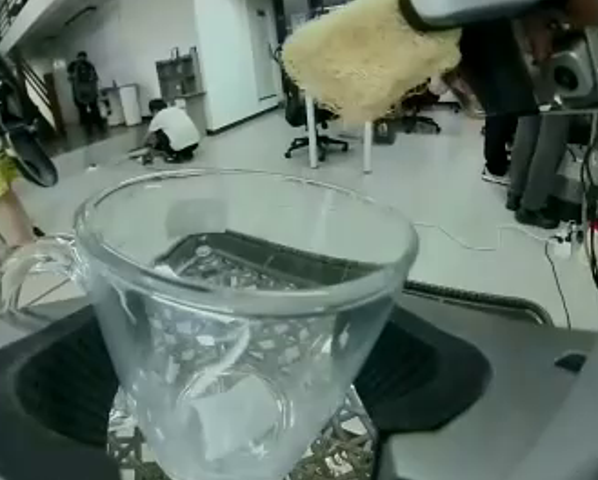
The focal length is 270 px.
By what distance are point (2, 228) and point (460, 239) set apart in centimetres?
351.8

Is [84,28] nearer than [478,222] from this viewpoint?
No

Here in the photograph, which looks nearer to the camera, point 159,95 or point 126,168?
point 126,168

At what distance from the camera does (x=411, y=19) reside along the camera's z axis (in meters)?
0.095

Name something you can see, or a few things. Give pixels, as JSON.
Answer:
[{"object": "glass cup", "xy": [242, 277]}]

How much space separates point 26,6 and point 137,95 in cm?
285.6

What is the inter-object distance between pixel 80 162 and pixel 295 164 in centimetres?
280.2

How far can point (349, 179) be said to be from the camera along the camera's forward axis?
90.37 inches

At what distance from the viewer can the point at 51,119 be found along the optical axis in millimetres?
3482

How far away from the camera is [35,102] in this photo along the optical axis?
3515 millimetres

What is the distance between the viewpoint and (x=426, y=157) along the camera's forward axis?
2.608 m

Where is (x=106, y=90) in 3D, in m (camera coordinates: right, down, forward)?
(-3.372, -2.524, 3.536)

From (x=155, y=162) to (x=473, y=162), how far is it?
3402 mm

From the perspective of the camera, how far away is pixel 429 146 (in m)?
2.859

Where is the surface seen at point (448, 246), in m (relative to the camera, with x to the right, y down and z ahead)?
(0.855, 0.066, 1.583)

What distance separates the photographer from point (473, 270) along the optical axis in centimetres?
142.2

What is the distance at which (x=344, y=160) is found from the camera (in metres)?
2.611

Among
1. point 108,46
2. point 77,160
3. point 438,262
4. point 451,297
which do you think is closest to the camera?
point 451,297
